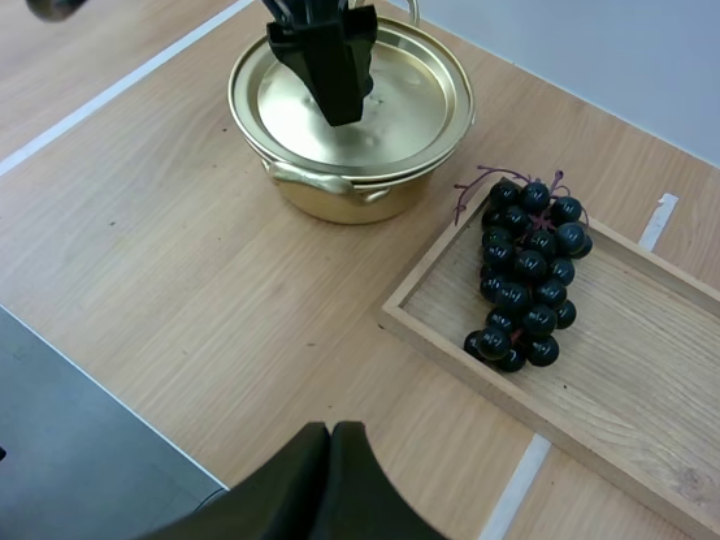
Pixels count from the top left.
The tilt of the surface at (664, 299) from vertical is 87°.
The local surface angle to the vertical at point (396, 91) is 82°.
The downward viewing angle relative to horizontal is 59°.
